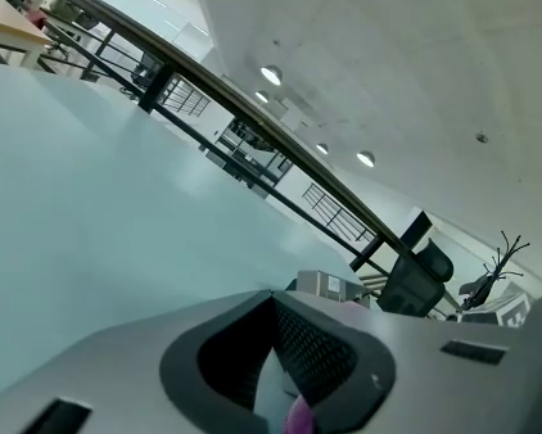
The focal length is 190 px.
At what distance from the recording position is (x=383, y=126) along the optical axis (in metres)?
3.939

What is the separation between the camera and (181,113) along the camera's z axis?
5.009m

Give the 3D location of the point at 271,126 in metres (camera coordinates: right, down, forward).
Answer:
(0.001, -0.368, 0.732)

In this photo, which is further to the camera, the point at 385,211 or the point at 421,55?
the point at 385,211

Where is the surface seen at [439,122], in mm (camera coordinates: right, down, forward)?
(3198, -1679, 2634)

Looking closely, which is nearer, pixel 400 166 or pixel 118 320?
pixel 118 320

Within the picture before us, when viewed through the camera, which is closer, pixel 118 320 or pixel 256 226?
pixel 118 320

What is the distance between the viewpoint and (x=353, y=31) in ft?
7.188

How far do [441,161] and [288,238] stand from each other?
4722 millimetres

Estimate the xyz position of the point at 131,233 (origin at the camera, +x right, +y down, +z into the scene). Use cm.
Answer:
(-16.1, 2.3, 20.1)

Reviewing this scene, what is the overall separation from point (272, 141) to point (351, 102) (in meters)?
4.535

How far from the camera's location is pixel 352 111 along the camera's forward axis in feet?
13.967

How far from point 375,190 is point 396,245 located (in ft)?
16.373

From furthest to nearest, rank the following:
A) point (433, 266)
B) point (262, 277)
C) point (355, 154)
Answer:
1. point (355, 154)
2. point (433, 266)
3. point (262, 277)

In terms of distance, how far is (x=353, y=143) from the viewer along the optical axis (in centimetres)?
543.5

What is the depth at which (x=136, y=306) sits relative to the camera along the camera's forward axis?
0.479ft

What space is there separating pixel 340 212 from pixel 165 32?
7085 mm

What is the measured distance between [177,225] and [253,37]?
5.507 metres

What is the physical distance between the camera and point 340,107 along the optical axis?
445.4cm

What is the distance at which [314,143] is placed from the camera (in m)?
7.009

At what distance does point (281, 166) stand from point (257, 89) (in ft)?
10.398

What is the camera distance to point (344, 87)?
369.2cm

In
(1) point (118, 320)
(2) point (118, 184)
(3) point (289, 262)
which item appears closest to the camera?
(1) point (118, 320)
